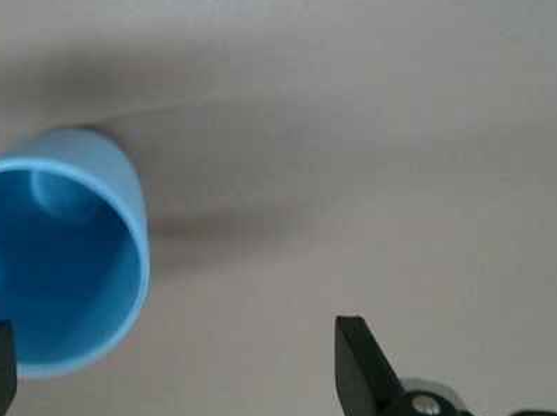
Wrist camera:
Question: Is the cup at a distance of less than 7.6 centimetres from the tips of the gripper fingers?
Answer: nope

